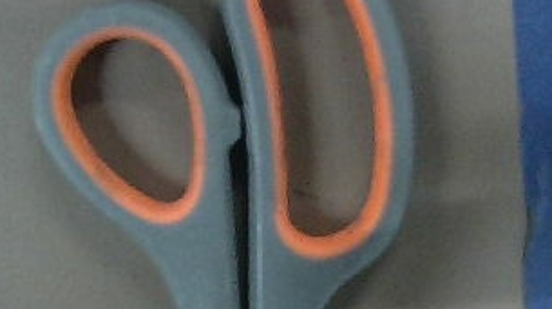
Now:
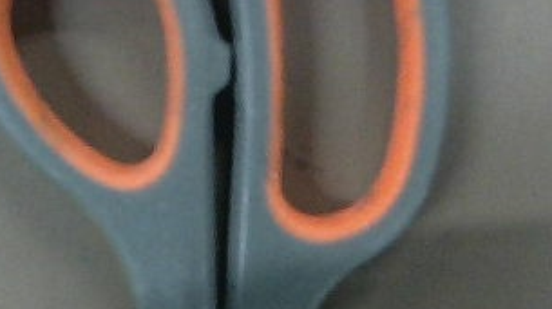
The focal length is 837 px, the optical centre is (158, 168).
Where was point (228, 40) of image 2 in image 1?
[238, 104]
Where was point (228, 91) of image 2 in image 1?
[241, 143]
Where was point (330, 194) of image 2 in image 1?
[325, 216]
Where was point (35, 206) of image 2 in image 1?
[93, 238]
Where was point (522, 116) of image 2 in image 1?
[474, 146]
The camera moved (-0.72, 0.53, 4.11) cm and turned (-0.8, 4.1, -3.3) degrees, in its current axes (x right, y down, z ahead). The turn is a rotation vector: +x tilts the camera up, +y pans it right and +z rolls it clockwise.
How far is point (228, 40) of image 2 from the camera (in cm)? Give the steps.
Match in image 1: (238, 104)
Lens distortion: small
With the camera's turn undone = (238, 104) rotated by (0.8, -4.1, 3.3) degrees = (182, 96)
Parallax in y = 96 - 40 = 56 px
Pixels from centre = 96 - 168 = -72 px
Depth = (focal length * move down - pixels from centre * move ahead) / parallax = (837 * 0.53 - (-72) * 4.11) / 56 = (443.61 - (-295.92)) / 56 = 739.53 / 56 = 13.2 cm
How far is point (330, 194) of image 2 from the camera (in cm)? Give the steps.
Match in image 1: (325, 216)
Lens distortion: small
With the camera's turn undone = (325, 216) rotated by (0.8, -4.1, 3.3) degrees = (261, 212)
Parallax in x = 261 - 330 = -69 px
Pixels from centre = 261 - 158 = 103 px
Depth = (focal length * move right - pixels from centre * move ahead) / parallax = (837 * (-0.72) - 103 * 4.11) / (-69) = (-602.64 - 423.33) / (-69) = -1025.97 / (-69) = 14.9 cm
